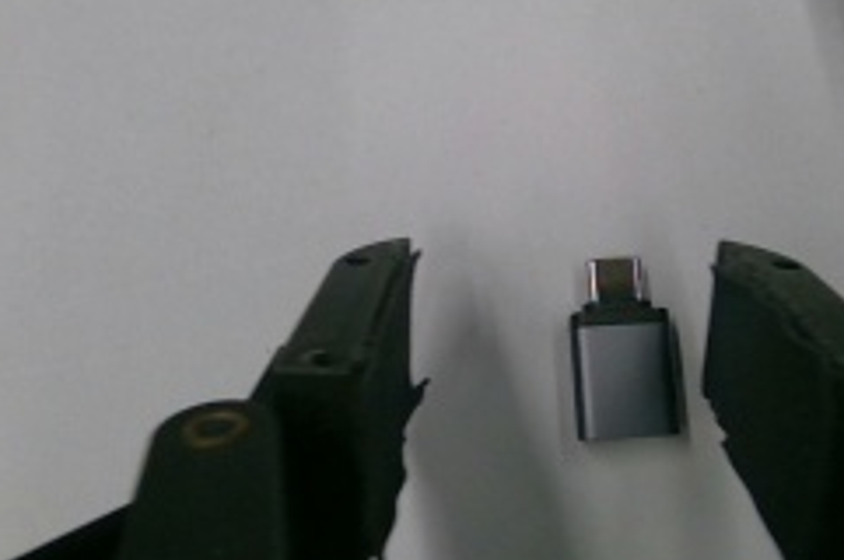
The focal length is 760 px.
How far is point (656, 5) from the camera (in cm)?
12.9
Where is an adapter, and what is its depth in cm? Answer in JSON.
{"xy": [628, 404], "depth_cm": 10.9}
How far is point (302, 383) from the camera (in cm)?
6.7
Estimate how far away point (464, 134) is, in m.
0.125
